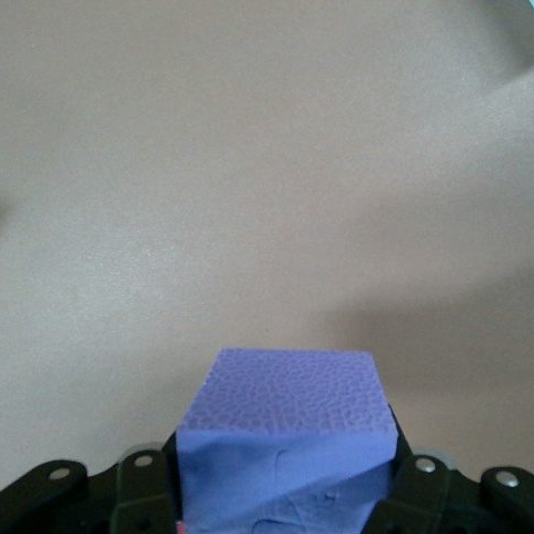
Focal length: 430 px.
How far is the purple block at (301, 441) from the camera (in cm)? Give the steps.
Actual size ≈ 5.7 cm
Edges: (177, 441), (395, 441)
Size in pixels = 395 − 177 = 218 px
Depth = focal length × actual size / size in pixels = 430 × 5.7 / 218 = 11.2 cm
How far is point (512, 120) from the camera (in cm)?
24.4
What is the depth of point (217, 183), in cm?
25.2
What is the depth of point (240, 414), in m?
0.119
